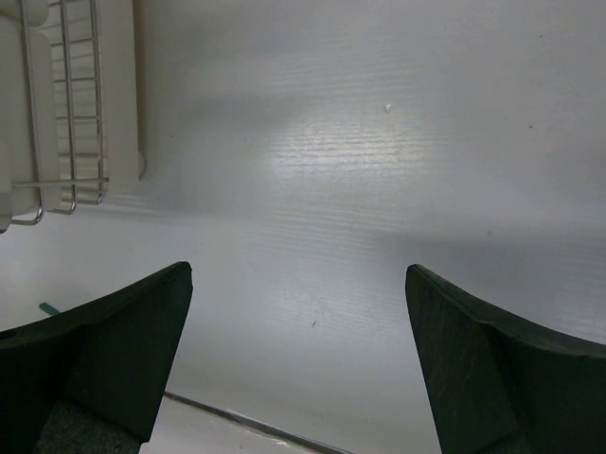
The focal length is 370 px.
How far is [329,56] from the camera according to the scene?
0.879 feet

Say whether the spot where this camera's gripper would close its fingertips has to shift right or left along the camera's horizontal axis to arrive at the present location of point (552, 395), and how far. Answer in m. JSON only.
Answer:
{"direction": "right", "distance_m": 0.044}

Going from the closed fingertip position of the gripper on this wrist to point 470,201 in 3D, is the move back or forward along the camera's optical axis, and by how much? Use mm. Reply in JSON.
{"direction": "forward", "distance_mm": 95}

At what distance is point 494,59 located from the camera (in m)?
0.23

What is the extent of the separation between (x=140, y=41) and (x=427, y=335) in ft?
1.15

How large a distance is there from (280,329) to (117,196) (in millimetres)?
215

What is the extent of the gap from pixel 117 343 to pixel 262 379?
0.866ft

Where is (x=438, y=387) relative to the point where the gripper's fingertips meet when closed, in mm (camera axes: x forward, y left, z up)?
(-39, -44, -29)

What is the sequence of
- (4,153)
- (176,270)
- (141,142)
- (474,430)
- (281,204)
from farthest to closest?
1. (141,142)
2. (281,204)
3. (4,153)
4. (176,270)
5. (474,430)

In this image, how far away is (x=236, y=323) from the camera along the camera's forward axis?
13.23 inches

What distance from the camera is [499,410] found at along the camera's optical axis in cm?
7.4

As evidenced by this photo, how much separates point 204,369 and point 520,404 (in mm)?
344

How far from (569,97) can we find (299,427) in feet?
1.05

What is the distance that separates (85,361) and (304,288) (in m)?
0.23

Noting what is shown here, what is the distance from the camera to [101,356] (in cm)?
8.6

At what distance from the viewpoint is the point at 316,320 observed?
303 mm

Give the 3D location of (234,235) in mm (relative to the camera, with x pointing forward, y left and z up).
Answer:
(323, 67, -9)

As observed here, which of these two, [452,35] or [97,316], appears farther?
[452,35]

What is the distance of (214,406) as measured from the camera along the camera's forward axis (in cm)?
36.3

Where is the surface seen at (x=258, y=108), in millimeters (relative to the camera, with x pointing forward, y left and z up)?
(297, 43, 93)

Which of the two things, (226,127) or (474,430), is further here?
(226,127)

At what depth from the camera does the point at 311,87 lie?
276mm

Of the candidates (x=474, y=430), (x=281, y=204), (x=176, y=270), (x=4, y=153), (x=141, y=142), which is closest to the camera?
(x=474, y=430)

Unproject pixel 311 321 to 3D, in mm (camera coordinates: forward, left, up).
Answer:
(305, 0, -80)

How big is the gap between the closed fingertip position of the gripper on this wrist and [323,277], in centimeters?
14.9

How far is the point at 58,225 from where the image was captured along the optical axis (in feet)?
1.38
